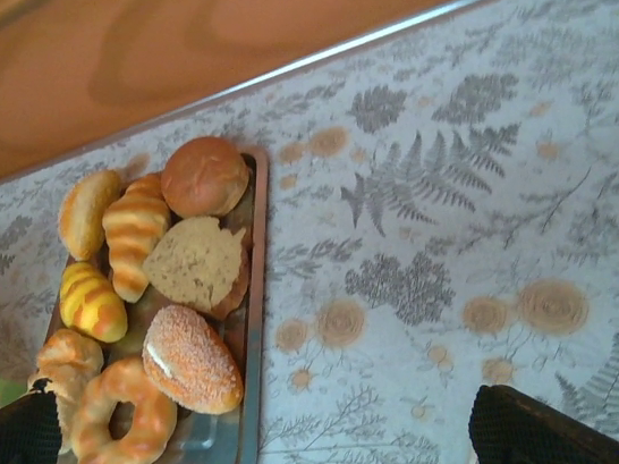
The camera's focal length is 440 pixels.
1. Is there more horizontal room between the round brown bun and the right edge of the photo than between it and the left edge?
yes
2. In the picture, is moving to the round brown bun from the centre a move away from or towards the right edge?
away from
